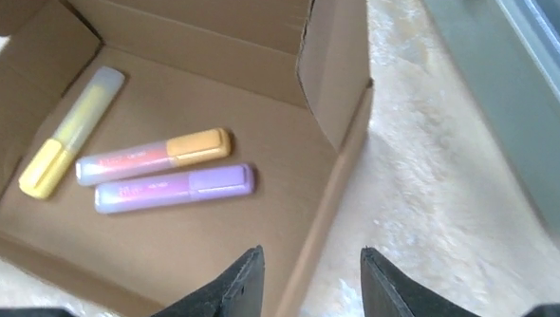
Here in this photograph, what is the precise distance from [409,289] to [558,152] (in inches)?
7.20

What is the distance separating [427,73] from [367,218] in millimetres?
133

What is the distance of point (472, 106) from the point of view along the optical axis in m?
0.318

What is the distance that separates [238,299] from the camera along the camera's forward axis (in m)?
0.098

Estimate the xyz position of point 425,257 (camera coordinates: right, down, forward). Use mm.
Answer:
(104, 70, 282)

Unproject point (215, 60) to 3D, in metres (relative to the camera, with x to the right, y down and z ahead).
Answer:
(-0.047, -0.074, 0.319)

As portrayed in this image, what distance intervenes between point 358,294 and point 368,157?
10.3 centimetres

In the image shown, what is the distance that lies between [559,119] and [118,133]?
1.031 feet

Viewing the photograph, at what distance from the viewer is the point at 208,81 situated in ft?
1.163

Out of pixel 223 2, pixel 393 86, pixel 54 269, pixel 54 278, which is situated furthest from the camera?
pixel 393 86

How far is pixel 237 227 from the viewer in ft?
1.004

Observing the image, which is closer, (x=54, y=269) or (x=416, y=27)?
(x=54, y=269)

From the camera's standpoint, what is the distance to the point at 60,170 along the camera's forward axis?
331 mm

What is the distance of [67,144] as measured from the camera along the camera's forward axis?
333 mm

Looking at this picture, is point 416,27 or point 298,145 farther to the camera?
point 416,27

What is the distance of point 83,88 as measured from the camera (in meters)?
0.364

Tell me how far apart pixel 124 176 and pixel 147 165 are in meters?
0.020

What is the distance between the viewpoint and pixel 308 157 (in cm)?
31.9

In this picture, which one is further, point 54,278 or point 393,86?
point 393,86

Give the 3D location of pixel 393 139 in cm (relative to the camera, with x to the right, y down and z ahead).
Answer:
(8.9, -1.5, 31.7)

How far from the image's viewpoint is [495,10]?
231mm

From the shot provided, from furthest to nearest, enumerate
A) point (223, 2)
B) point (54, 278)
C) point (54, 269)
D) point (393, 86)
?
1. point (393, 86)
2. point (54, 269)
3. point (54, 278)
4. point (223, 2)

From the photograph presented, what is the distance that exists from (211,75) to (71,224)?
158mm
